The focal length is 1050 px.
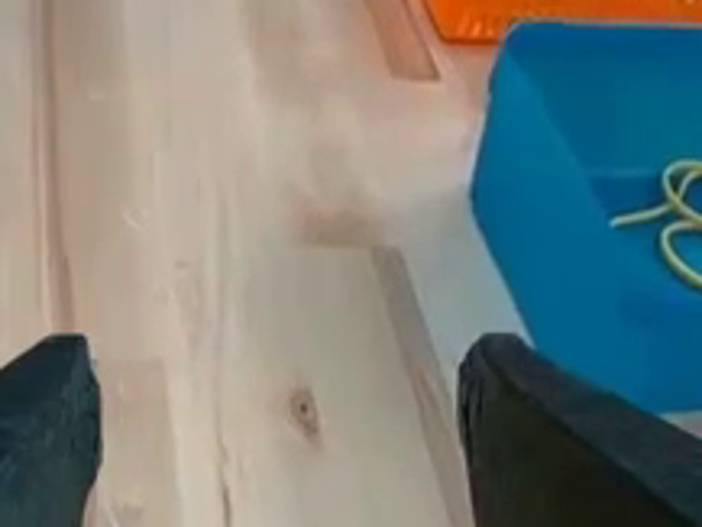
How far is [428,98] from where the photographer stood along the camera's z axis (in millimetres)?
442

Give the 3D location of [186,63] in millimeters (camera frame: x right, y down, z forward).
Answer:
(-68, -82, 421)

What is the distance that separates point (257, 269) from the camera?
354 mm

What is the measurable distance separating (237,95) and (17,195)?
10.5cm

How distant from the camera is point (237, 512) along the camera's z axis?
292mm

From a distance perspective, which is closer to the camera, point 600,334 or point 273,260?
point 600,334

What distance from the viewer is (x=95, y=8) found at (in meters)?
0.434

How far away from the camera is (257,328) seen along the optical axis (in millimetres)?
337

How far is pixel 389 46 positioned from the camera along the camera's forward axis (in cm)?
46.3

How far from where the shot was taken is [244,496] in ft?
0.969

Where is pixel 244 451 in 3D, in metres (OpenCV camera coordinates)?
(-0.032, 0.054, 0.305)

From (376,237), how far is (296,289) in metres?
0.042

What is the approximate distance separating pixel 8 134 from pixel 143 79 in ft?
0.209

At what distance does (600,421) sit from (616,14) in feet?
1.362

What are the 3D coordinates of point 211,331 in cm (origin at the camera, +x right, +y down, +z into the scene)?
(-4.5, 2.1, 33.2)

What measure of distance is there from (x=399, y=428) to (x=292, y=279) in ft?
0.208

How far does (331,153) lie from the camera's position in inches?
15.90

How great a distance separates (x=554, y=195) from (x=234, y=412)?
0.388 ft

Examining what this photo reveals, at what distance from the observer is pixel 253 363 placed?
32.7cm
